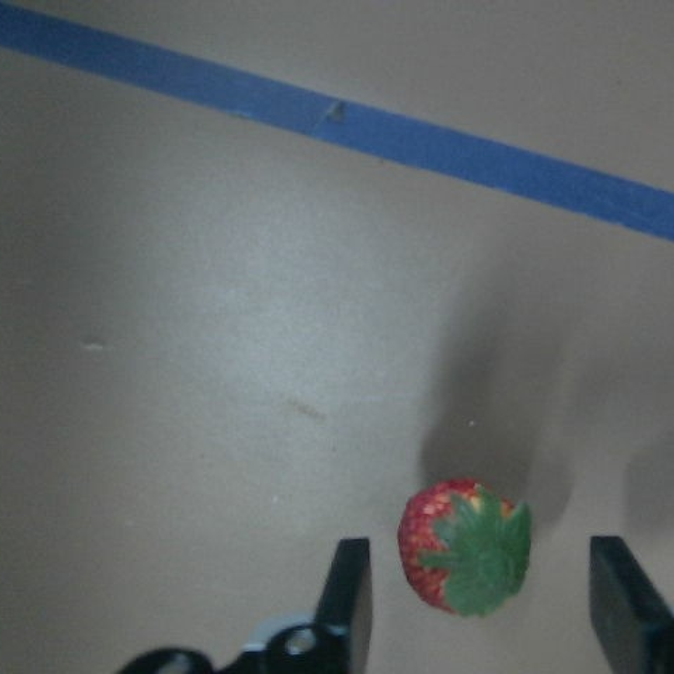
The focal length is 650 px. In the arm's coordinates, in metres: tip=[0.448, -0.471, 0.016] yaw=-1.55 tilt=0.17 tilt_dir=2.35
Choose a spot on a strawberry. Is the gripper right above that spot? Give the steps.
Strawberry: pixel (464, 539)
Going straight down, the gripper lands at: (480, 573)
Error right in the image ≈ -0.003 m
Error up in the image ≈ 0.016 m
Image right, in the arm's axes = (cos(yaw), sin(yaw)) = (cos(-1.55), sin(-1.55)) = (0.021, -1.000)
Image up, in the arm's axes = (-sin(yaw), cos(yaw)) = (1.000, 0.021)
Move = error right * image right + error up * image up = -0.003 * (0.021, -1.000) + 0.016 * (1.000, 0.021) = (0.016, 0.003) m
Goal = tip + move = (0.448, -0.471) + (0.016, 0.003) = (0.464, -0.468) m
Length of the move = sqrt(0.016^2 + 0.003^2) = 0.016 m
Lined up (within 0.02 m)? 0.016 < 0.02, so yes
